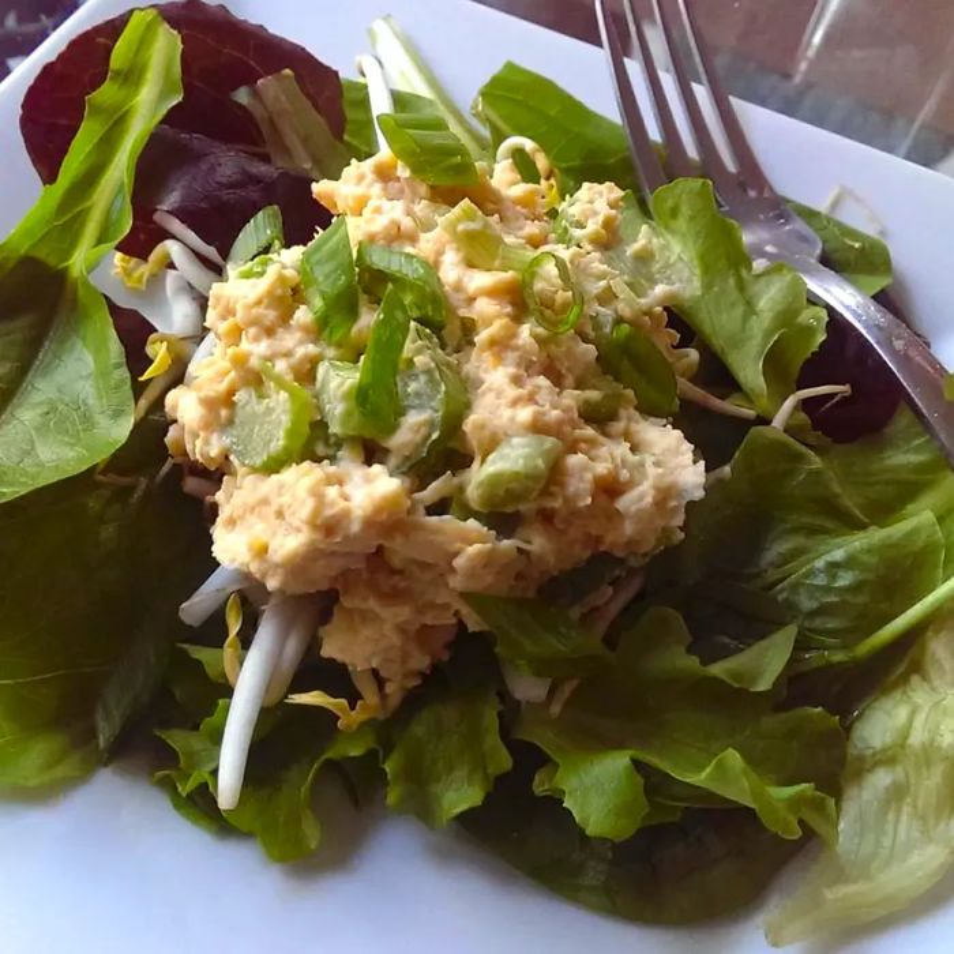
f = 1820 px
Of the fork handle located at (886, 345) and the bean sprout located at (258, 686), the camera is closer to the bean sprout.
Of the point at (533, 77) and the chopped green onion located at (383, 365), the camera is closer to the chopped green onion located at (383, 365).
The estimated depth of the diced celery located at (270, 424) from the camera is 0.333m.
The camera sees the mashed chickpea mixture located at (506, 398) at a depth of 0.328m.
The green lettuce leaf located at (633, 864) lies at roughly 0.333m from the camera.
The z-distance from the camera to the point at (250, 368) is 0.337m.
